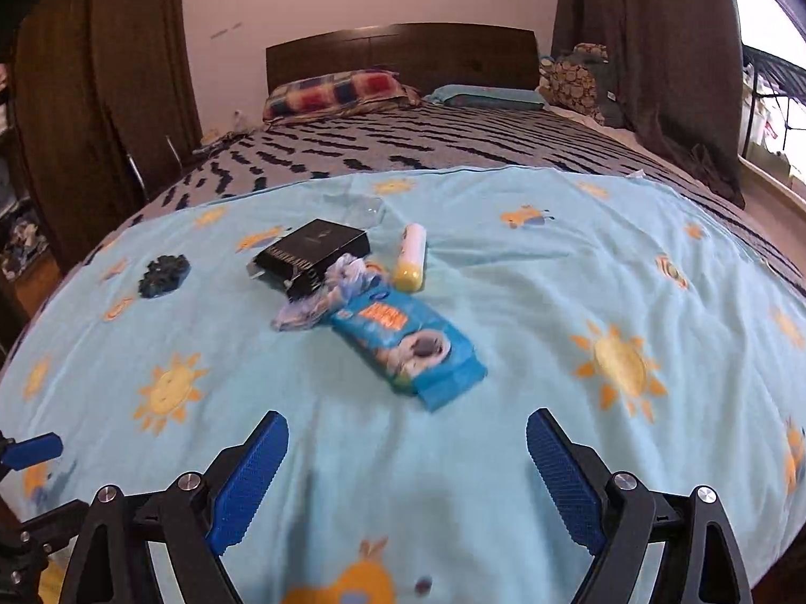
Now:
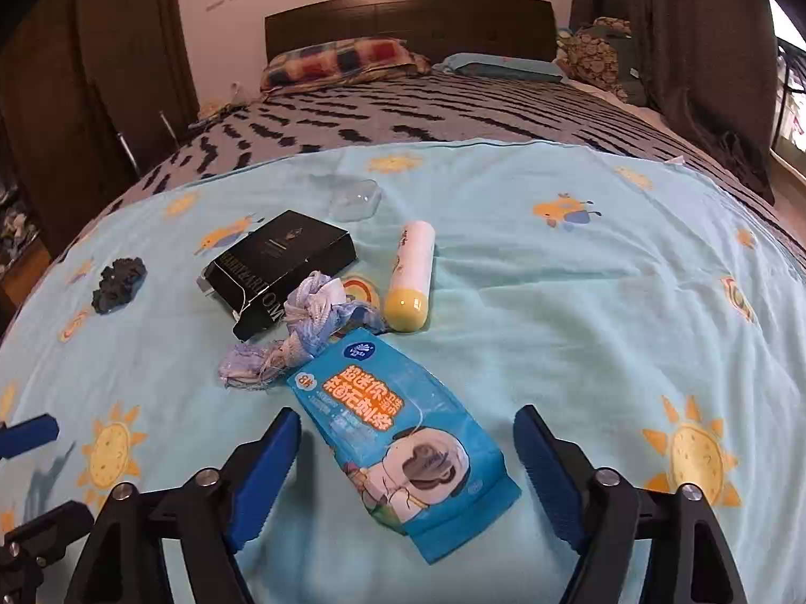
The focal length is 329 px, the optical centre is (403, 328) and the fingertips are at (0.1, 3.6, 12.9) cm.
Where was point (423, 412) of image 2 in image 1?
[421, 322]
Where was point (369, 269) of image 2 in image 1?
[380, 257]
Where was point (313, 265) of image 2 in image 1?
[343, 251]
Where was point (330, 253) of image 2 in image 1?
[353, 245]
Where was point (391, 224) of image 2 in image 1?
[394, 228]
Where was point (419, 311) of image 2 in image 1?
[417, 279]
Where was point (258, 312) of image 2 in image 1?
[304, 281]
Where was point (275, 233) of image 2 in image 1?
[309, 233]
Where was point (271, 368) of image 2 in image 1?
[317, 312]
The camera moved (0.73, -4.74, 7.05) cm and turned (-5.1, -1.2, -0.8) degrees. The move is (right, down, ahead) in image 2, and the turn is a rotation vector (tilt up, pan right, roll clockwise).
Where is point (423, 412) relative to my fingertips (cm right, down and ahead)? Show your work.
In image 1: (421, 322)
Lens distortion: small
Corrected for the turn = (421, 322) rotated by (5.1, 1.2, 0.8) degrees = (428, 293)
Shift in y = 293 - 412 = -119 px
Pixels from centre = 293 - 328 = -35 px
Depth = (focal length × move down - pixels from centre × move ahead) / shift = (329 × (-4.74) - (-35) × 7.05) / (-119) = (-1559.46 - (-246.75)) / (-119) = -1312.71 / (-119) = 11.0 cm
Right of the camera = (x - centre x) × depth / focal length = (423 - 403) × 11.0 / 329 = 0.7 cm
Down from the camera = (y - centre y) × depth / focal length = (412 - 328) × 11.0 / 329 = 2.8 cm
Offset = (right, down, depth) - fingertips = (0.7, 2.8, 11.0) - (0.1, 3.6, 12.9) = (0.6, -0.8, -1.9) cm
Would closing now pinch that exact spot? maybe
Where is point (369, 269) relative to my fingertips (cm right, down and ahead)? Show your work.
In image 1: (380, 257)
Lens distortion: small
Corrected for the turn = (380, 257) rotated by (5.1, 1.2, 0.8) degrees = (388, 225)
Shift in y = 225 - 269 = -44 px
Pixels from centre = 225 - 328 = -103 px
Depth = (focal length × move down - pixels from centre × move ahead) / shift = (329 × (-4.74) - (-103) × 7.05) / (-44) = (-1559.46 - (-726.15)) / (-44) = -833.31 / (-44) = 18.9 cm
Right of the camera = (x - centre x) × depth / focal length = (369 - 403) × 18.9 / 329 = -2.0 cm
Down from the camera = (y - centre y) × depth / focal length = (269 - 328) × 18.9 / 329 = -3.4 cm
Offset = (right, down, depth) - fingertips = (-2.0, -3.4, 18.9) - (0.1, 3.6, 12.9) = (-2.1, -7.0, 6.0) cm
Would closing now pinch that exact spot? no
